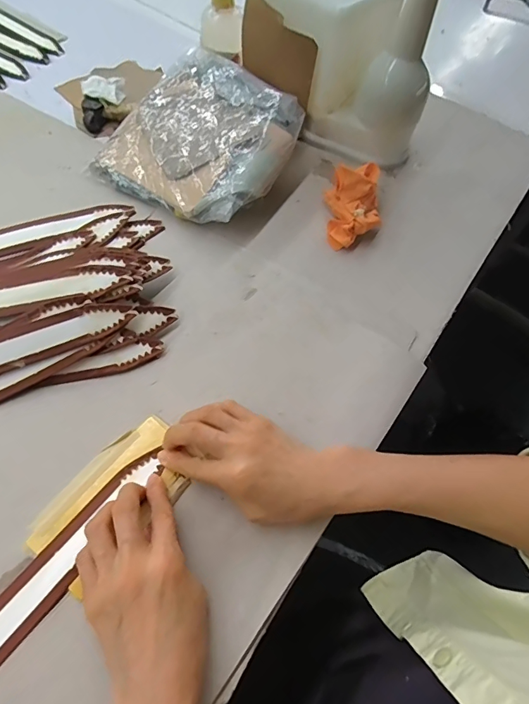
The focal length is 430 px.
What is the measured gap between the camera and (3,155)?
0.567 m

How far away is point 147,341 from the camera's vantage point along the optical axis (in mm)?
427

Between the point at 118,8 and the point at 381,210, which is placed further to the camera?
the point at 118,8

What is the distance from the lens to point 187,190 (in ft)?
1.655

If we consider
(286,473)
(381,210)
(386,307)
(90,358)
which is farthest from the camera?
(381,210)

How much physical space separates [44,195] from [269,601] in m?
0.519

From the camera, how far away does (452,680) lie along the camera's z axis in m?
0.275

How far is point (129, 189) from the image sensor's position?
53.1 cm

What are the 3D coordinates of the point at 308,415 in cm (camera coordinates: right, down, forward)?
(4.1, 5.9, 40.4)

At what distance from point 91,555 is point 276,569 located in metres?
0.138

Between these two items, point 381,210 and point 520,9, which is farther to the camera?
point 520,9

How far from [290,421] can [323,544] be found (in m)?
0.223

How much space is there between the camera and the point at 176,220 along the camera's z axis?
0.519m

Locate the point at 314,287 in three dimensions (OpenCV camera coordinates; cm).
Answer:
(5.5, -7.2, 48.2)

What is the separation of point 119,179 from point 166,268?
15.7 centimetres

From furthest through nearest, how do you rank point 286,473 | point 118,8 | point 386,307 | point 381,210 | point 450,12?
point 450,12
point 118,8
point 381,210
point 386,307
point 286,473

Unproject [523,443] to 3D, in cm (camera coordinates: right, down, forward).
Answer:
(56.1, 19.9, 93.9)

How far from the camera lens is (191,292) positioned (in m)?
0.469

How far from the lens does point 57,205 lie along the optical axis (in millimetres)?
533

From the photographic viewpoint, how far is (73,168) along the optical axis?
1.838ft

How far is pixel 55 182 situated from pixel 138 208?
0.122 m

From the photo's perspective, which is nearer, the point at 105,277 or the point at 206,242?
the point at 105,277
